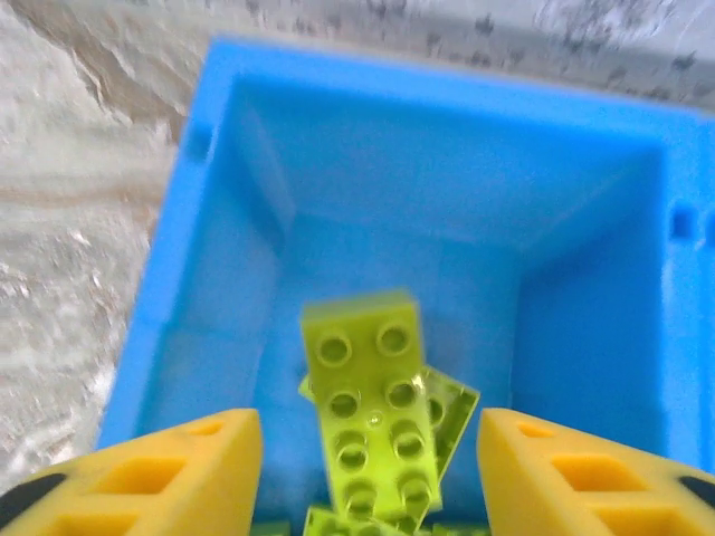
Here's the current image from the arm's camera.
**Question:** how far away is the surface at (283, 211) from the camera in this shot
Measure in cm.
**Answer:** Close to 21.3 cm.

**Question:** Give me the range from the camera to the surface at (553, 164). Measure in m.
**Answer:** About 0.148 m.

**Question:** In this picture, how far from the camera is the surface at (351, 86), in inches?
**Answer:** I'd estimate 5.1 in.

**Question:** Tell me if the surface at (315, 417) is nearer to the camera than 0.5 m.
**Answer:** yes

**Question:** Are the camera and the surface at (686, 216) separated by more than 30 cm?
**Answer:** no

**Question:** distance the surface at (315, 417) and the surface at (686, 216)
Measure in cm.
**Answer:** roughly 17.0 cm

